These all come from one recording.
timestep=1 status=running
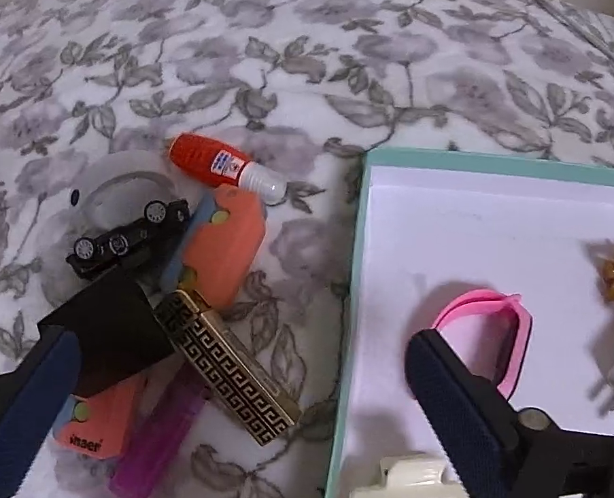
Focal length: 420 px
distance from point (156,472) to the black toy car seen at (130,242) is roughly 11.7 centimeters
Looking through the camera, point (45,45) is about 35.8 centimeters away.
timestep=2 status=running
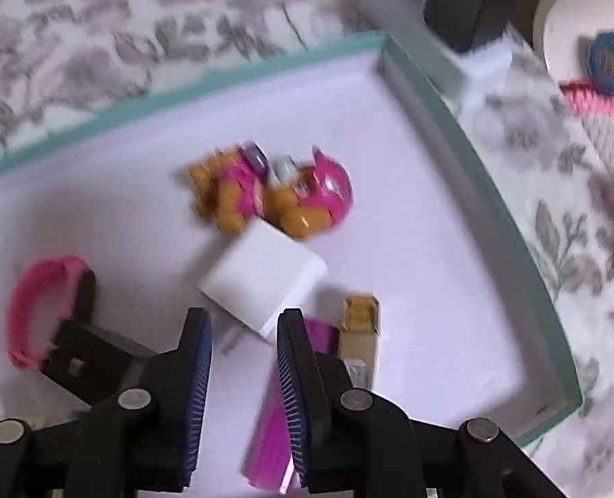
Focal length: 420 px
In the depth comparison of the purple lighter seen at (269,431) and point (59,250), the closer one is the purple lighter seen at (269,431).
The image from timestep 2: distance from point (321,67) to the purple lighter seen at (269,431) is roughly 20.2 centimeters
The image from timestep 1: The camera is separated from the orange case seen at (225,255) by 20.5 centimeters.
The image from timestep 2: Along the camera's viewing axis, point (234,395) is 18.3 centimeters out.
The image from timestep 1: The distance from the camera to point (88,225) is 23.9 centimeters.
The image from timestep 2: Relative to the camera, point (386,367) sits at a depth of 18.8 centimeters.
